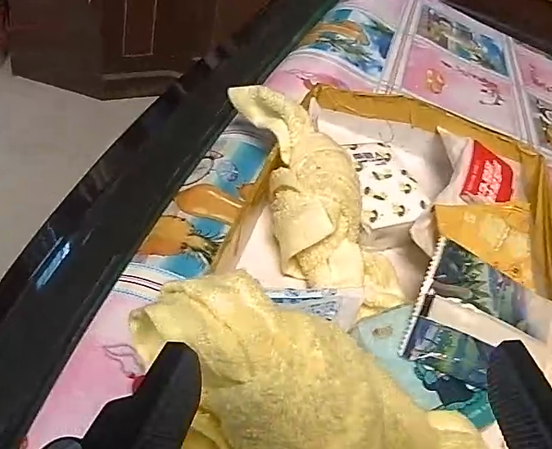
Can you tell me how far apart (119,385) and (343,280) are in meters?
0.121

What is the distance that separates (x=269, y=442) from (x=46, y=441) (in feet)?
0.346

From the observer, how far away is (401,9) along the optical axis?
1.944 ft

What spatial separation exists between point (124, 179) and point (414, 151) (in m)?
0.211

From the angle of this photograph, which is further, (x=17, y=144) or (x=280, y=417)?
(x=17, y=144)

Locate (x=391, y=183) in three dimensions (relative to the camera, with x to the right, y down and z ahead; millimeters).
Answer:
(71, -25, 308)

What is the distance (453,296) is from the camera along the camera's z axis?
235 millimetres

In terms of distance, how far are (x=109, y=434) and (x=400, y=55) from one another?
50.3 centimetres

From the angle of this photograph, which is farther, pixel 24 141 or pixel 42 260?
pixel 24 141

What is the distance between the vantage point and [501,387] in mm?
100

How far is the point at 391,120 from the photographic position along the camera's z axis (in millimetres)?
365

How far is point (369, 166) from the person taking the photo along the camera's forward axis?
1.035 feet

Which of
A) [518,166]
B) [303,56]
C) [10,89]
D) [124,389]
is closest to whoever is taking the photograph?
[124,389]

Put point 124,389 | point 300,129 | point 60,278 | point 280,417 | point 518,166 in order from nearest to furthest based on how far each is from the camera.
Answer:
point 280,417 < point 124,389 < point 60,278 < point 300,129 < point 518,166

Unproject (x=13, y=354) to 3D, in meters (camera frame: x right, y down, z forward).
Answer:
(-0.125, 0.060, 0.210)

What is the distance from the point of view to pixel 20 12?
4.800ft

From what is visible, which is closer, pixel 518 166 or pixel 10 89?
pixel 518 166

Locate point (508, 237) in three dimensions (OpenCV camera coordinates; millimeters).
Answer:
(130, 7, 263)

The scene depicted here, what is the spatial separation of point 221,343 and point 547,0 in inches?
55.32

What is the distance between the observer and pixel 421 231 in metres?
0.276

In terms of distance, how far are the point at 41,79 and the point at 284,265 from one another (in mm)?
1689

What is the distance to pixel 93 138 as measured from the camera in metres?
1.465

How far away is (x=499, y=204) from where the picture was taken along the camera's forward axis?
280 mm
